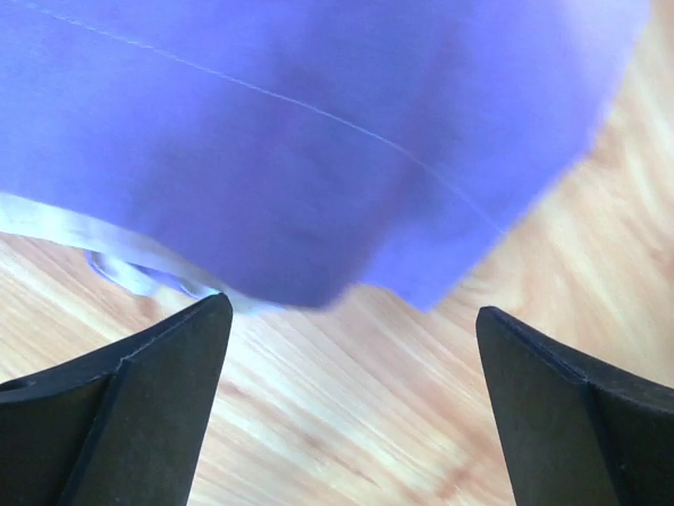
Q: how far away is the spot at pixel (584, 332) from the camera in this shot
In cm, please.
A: 24.0 centimetres
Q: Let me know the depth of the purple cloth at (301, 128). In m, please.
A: 0.114 metres
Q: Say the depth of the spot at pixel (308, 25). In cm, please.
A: 10.8 centimetres
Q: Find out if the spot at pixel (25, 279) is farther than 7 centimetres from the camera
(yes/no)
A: yes
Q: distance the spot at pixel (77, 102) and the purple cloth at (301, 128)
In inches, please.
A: 2.3 inches
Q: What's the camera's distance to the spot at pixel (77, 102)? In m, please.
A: 0.114 metres
